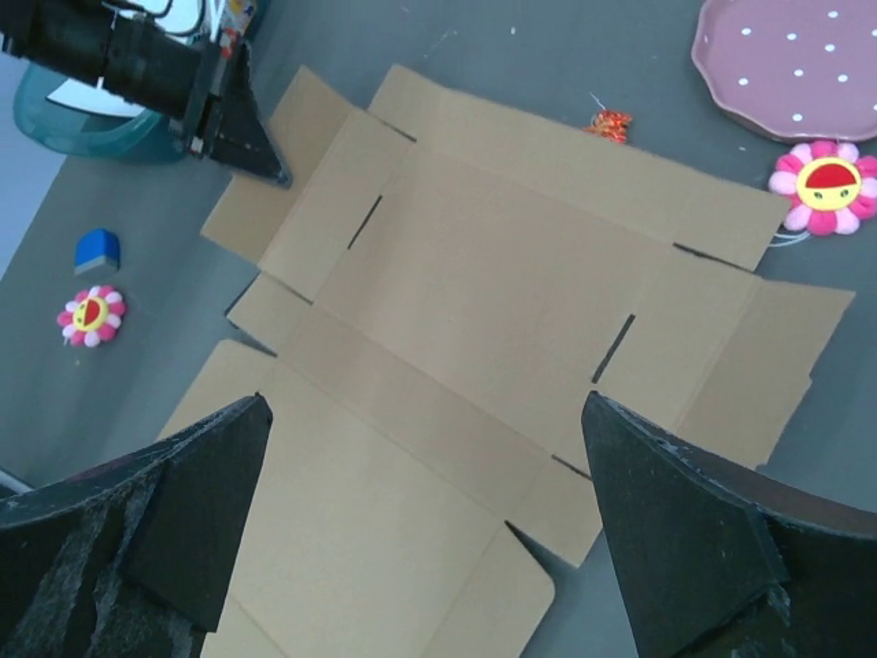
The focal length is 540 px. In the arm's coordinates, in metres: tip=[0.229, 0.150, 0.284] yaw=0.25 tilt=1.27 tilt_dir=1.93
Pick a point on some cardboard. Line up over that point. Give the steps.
Cardboard: at (476, 261)
Where the gripper would land: (550, 492)
Error right in the picture ≈ -0.049 m
Error up in the picture ≈ 0.193 m
Picture right, in the arm's axes = (cos(yaw), sin(yaw)) = (cos(0.25), sin(0.25)) = (0.969, 0.247)
Picture up, in the arm's axes = (-sin(yaw), cos(yaw)) = (-0.247, 0.969)
Move = error right × picture right + error up × picture up = -0.049 × (0.969, 0.247) + 0.193 × (-0.247, 0.969) = (-0.095, 0.175) m
New position = tip + move = (0.229, 0.150) + (-0.095, 0.175) = (0.134, 0.325) m
Length of the move = √((-0.095)² + 0.175²) = 0.199 m
Lined up before the move (within 0.02 m)? 0.199 ≥ 0.02, so no
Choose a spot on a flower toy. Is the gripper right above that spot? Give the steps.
Flower toy: at (829, 184)
Where the gripper would land: (550, 492)
Error right in the picture ≈ 0.213 m
Error up in the picture ≈ 0.201 m
Picture right, in the arm's axes = (cos(yaw), sin(yaw)) = (cos(0.25), sin(0.25)) = (0.969, 0.247)
Picture up, in the arm's axes = (-sin(yaw), cos(yaw)) = (-0.247, 0.969)
Move = error right × picture right + error up × picture up = 0.213 × (0.969, 0.247) + 0.201 × (-0.247, 0.969) = (0.157, 0.247) m
New position = tip + move = (0.229, 0.150) + (0.157, 0.247) = (0.386, 0.397) m
Length of the move = √(0.157² + 0.247²) = 0.293 m
Lined up (within 0.02 m)? 0.293 ≥ 0.02, so no
